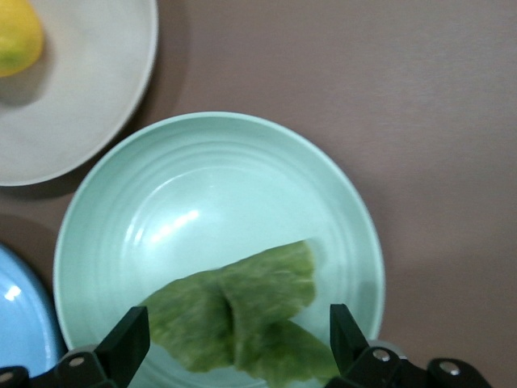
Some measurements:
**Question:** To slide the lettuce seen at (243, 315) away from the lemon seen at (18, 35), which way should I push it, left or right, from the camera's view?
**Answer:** right

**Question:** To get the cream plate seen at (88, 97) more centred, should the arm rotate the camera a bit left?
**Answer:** yes

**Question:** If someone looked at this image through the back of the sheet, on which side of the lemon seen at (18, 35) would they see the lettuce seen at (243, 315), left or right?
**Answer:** left

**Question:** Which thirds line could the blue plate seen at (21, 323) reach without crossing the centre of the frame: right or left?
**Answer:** left

